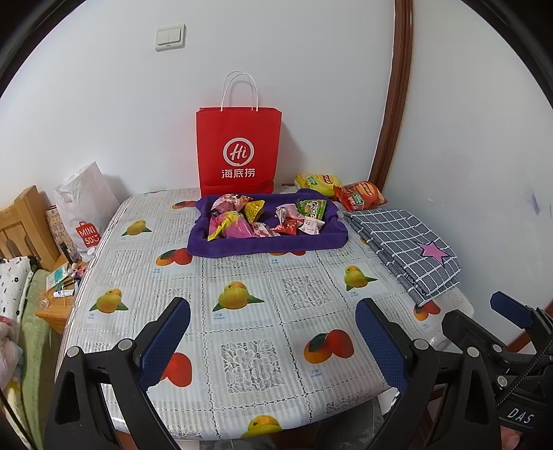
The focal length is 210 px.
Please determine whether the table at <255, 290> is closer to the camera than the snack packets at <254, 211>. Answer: yes
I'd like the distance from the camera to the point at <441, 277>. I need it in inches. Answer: I'd estimate 15.1 inches.
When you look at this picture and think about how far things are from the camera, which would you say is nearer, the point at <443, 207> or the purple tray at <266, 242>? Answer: Going with the purple tray at <266, 242>.
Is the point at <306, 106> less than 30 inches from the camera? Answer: yes
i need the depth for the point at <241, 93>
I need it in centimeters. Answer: Approximately 52.6 centimeters.
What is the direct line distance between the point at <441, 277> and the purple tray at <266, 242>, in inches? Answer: It's about 16.9 inches.
